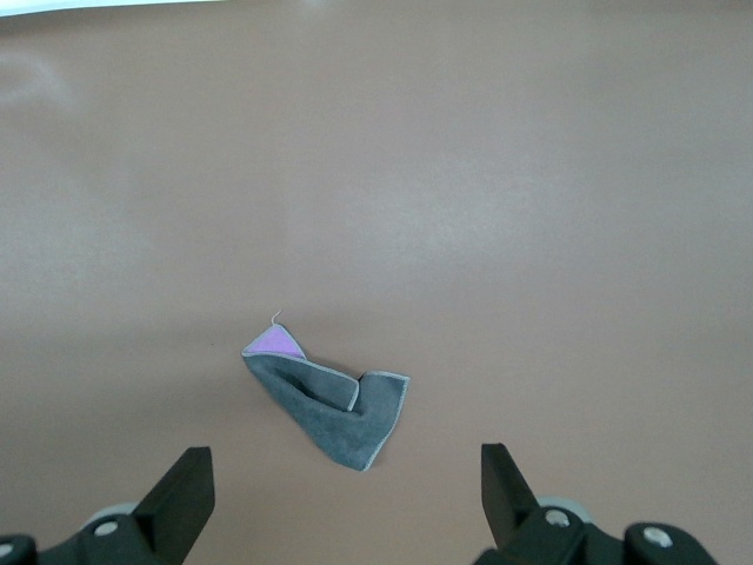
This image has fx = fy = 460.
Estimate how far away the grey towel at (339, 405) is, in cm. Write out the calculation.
True size ≈ 21.4 cm
Edges: (250, 369), (393, 428)
Size in the image = √((393 − 250)² + (428 − 369)²) = 155 px
Distance from the camera = focal length × true size / size in the image = 460 × 21.4 / 155 = 63.5 cm
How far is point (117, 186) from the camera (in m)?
0.62
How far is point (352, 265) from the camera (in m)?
0.63
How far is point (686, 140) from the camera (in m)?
0.62
